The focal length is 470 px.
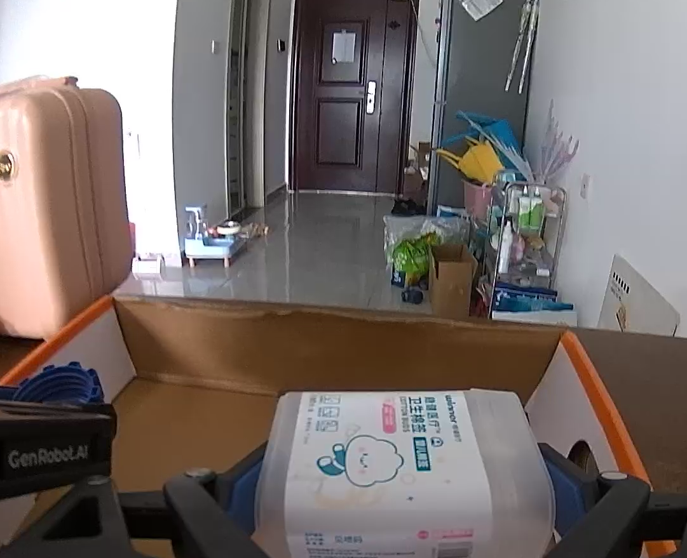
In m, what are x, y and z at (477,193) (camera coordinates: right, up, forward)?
(0.691, 0.462, 2.394)

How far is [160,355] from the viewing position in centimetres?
33.9

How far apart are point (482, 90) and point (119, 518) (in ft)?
9.610

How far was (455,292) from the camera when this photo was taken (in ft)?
6.909

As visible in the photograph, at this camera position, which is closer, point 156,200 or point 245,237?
point 156,200

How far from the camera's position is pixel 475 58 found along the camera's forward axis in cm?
253.9

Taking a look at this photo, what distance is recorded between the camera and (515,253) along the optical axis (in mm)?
1801

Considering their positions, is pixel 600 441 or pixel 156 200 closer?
pixel 600 441

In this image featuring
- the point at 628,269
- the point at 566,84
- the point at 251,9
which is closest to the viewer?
the point at 628,269

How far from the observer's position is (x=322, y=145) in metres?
4.568

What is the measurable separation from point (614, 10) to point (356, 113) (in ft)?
10.900

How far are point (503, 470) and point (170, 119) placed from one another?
274.8 cm

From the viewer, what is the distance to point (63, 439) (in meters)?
0.108

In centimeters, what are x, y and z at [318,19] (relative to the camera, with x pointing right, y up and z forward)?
(-31.9, 252.8, 411.4)

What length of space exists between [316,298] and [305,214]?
1.641 metres

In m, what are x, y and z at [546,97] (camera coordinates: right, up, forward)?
(1.004, 0.969, 2.154)

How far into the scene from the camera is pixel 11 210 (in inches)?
13.34

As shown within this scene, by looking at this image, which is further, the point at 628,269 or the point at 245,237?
the point at 245,237

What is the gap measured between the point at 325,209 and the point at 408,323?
154.67 inches

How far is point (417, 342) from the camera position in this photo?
0.298 meters

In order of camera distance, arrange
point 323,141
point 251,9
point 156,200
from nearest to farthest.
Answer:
point 156,200 → point 251,9 → point 323,141

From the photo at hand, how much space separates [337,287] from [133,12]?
205.5 cm

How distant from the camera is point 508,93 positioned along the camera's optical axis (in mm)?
2576
